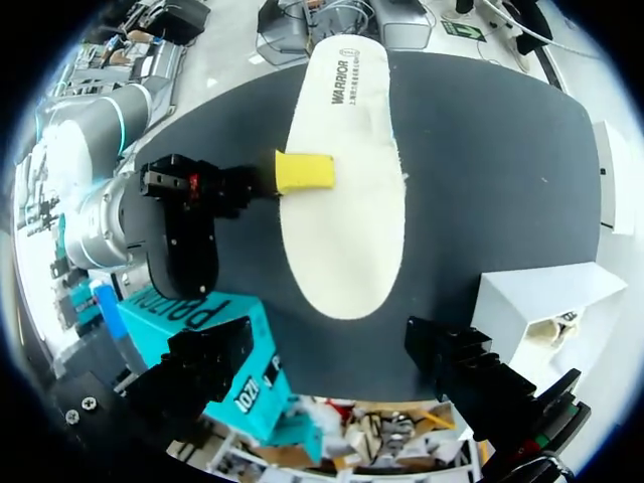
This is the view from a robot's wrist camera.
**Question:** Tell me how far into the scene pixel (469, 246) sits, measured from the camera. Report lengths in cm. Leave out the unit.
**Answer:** 26.6

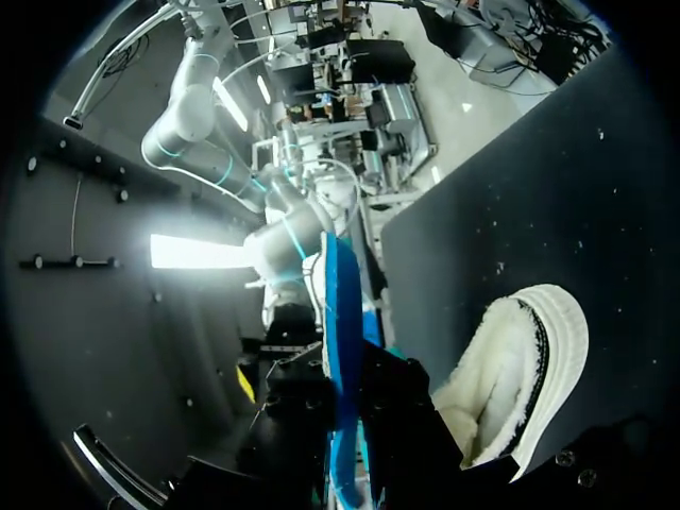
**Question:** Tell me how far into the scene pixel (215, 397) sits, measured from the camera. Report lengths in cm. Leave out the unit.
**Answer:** 261.7

